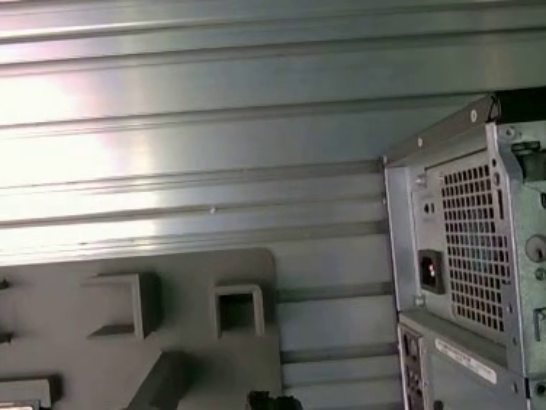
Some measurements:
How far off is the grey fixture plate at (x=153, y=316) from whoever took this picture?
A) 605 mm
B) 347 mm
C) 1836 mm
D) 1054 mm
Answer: B
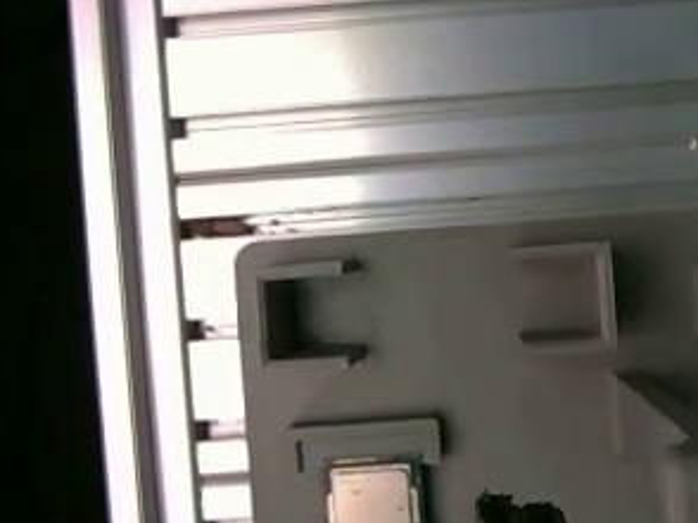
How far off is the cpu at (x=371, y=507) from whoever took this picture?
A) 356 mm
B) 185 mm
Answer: A
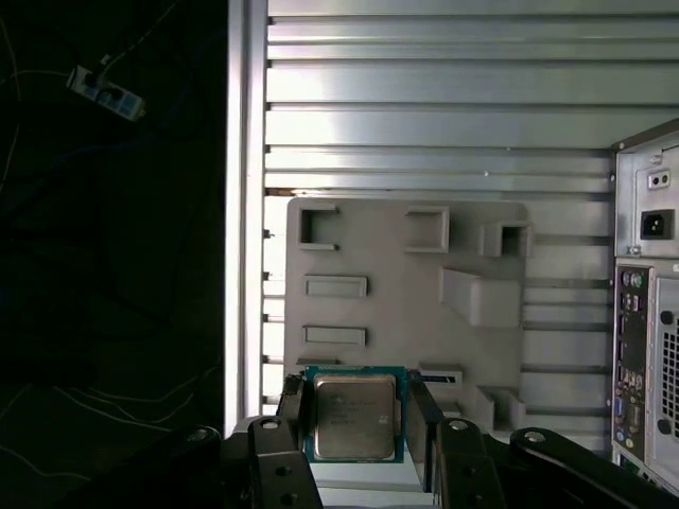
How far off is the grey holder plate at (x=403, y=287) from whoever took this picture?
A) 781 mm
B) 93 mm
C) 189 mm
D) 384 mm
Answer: D
